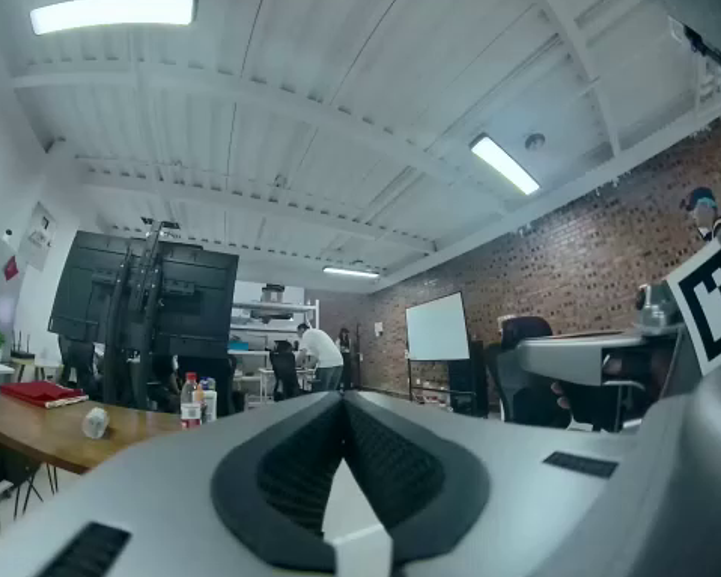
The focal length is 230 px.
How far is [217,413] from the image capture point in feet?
5.600

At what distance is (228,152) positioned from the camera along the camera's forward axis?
79.24 inches

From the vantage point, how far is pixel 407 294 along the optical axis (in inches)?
202.33

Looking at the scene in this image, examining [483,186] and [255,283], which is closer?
[483,186]

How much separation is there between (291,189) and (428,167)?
1.736 m

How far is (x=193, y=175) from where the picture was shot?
2211 mm

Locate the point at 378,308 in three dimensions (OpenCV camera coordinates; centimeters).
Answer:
(47.7, 51.8, 598.2)

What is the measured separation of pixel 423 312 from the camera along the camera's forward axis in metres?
3.845

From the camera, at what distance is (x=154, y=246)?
112.8cm

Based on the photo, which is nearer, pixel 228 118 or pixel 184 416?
pixel 184 416

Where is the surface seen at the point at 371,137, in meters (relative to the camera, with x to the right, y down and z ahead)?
(0.119, -1.426, 1.904)

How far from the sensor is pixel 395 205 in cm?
329.2

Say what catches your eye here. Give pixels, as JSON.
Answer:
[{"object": "fallen bottle", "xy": [95, 422]}]

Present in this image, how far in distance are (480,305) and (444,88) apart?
3151 mm

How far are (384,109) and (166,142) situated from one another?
7.638ft

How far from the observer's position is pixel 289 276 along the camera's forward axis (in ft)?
16.668

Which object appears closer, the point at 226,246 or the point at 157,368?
the point at 157,368

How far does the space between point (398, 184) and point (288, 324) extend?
141.83 inches
